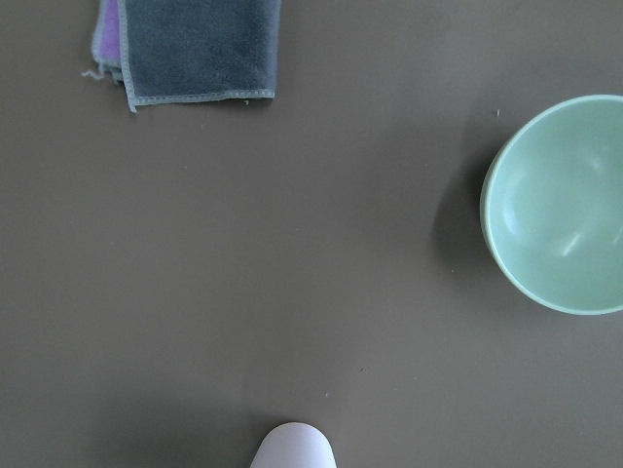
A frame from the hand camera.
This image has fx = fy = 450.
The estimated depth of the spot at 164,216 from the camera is 0.336 meters.
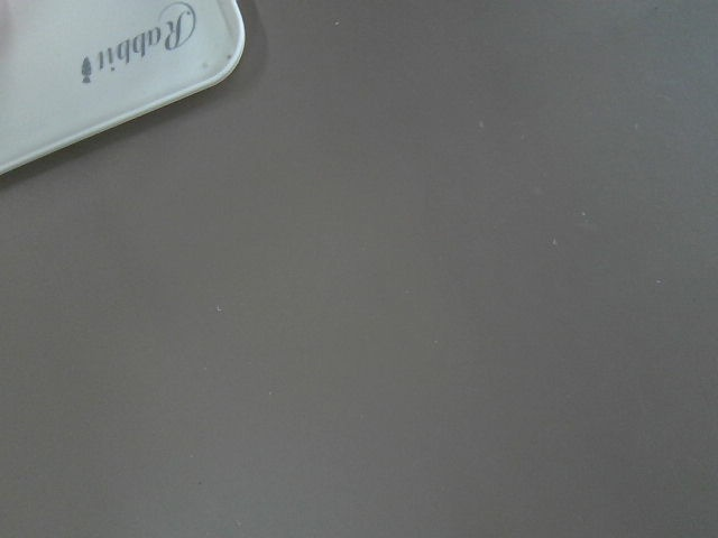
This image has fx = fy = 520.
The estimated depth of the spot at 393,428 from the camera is 0.343 meters.
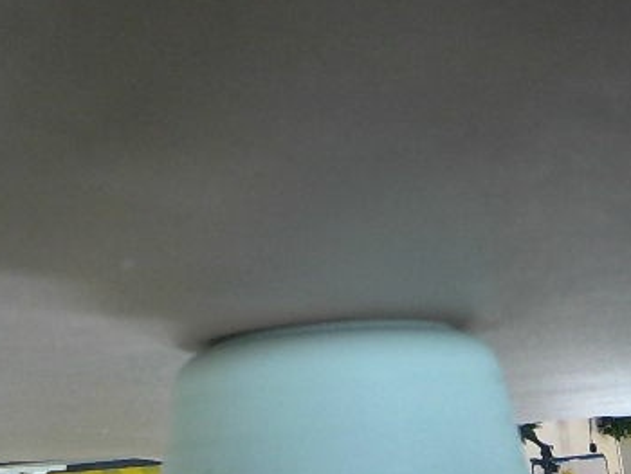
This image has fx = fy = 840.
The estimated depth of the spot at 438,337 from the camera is 0.120 meters.
